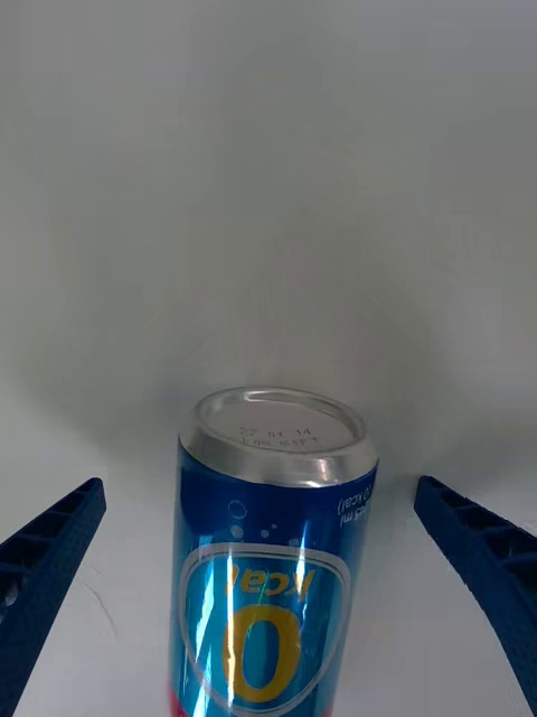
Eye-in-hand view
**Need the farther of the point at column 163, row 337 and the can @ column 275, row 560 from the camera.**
Measured from the camera, the farther of the point at column 163, row 337 and the can @ column 275, row 560 is the point at column 163, row 337.

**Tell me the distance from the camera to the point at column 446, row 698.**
From the lens, the point at column 446, row 698 is about 0.152 m away.

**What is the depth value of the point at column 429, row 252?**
Relative to the camera, the point at column 429, row 252 sits at a depth of 0.121 m.

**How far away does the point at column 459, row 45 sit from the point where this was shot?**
The depth of the point at column 459, row 45 is 0.109 m.

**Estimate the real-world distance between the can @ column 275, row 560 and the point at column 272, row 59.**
In the real scene, the can @ column 275, row 560 and the point at column 272, row 59 are separated by 0.128 m, point to point.

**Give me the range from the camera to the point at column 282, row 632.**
The point at column 282, row 632 appears at a camera distance of 0.101 m.

